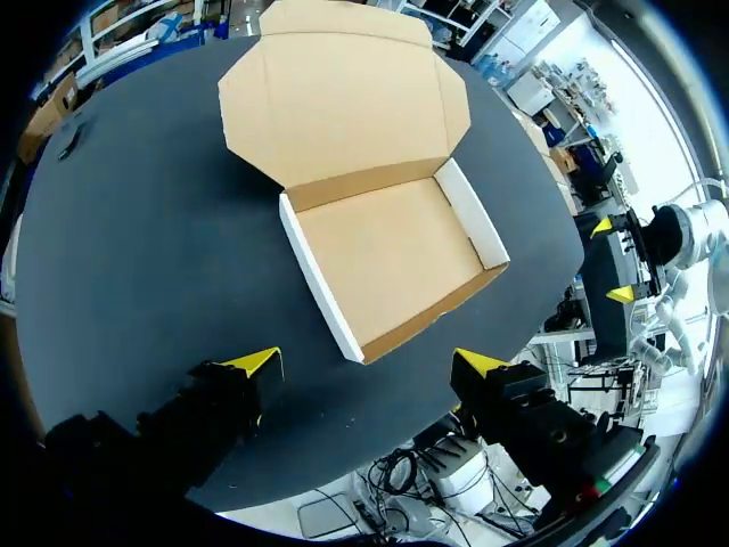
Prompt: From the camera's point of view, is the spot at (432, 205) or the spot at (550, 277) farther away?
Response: The spot at (550, 277)

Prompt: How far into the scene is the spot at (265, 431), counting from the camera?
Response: 153 mm

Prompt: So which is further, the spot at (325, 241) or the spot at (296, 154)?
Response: The spot at (325, 241)

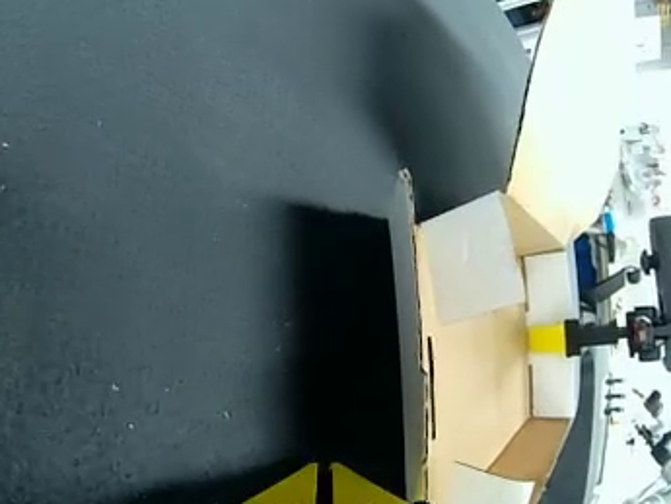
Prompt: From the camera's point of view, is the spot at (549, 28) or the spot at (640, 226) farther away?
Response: The spot at (640, 226)

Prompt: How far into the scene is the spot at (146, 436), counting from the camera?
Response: 72 mm

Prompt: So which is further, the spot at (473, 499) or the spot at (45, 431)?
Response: The spot at (473, 499)

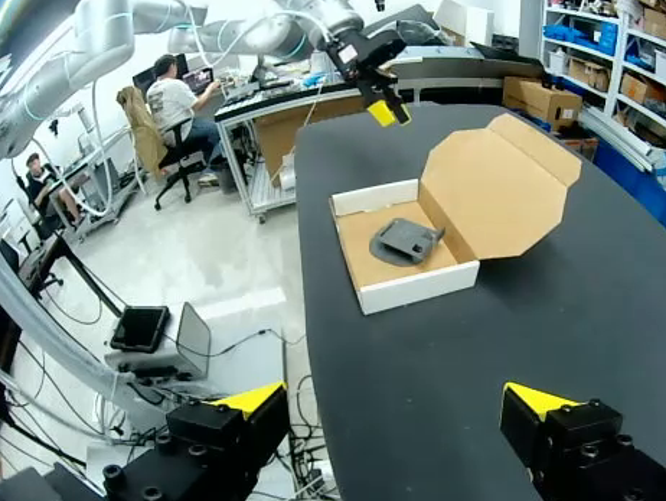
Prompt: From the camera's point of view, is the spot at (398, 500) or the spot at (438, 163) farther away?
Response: The spot at (438, 163)

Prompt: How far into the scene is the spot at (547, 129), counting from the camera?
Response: 1549 mm

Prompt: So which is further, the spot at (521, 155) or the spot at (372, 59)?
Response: The spot at (372, 59)

